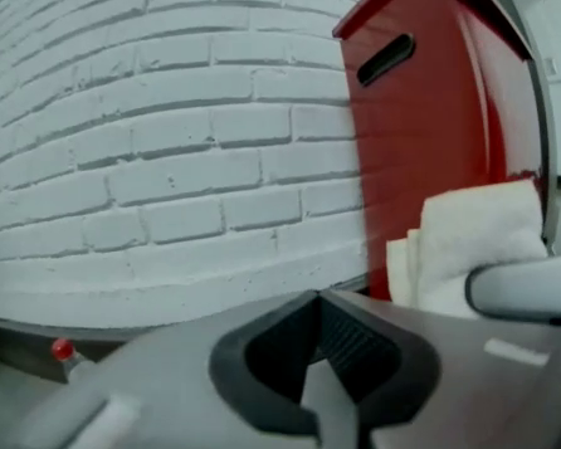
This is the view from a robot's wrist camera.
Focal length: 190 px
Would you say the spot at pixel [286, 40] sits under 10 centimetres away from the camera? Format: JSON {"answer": false}
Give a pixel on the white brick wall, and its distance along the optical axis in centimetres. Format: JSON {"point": [150, 156], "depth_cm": 24}
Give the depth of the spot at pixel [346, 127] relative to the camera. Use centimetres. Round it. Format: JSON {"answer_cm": 29}
